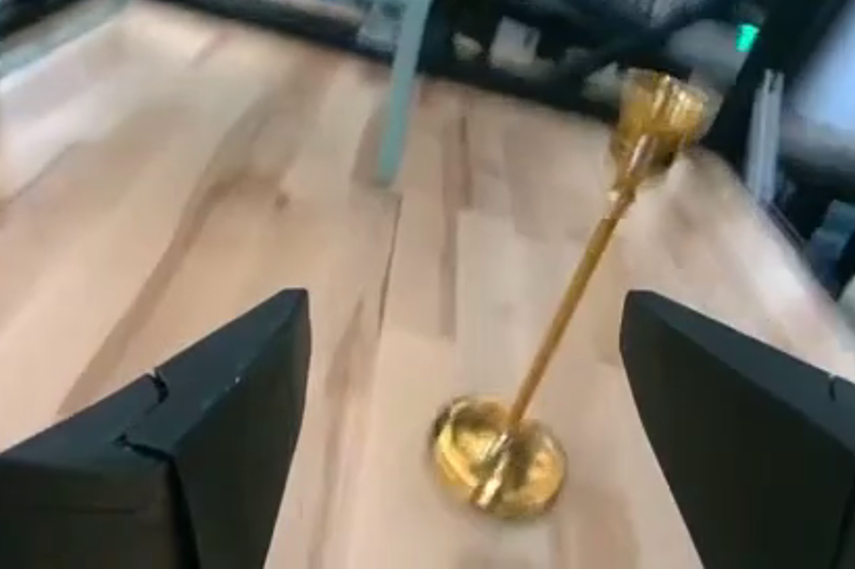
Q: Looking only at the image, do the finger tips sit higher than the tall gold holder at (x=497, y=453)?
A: Yes.
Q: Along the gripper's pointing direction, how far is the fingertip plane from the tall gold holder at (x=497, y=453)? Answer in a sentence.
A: To be level with the tall gold holder at (x=497, y=453), the gripper must still advance 144 mm.
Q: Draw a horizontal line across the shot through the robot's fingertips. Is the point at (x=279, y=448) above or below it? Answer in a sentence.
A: In the shot, the point at (x=279, y=448) is below the robot's fingertips.
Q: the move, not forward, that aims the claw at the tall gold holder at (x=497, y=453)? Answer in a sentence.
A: For a straight-on approach to the tall gold holder at (x=497, y=453), shift the end effector 28 mm right and 151 mm down.
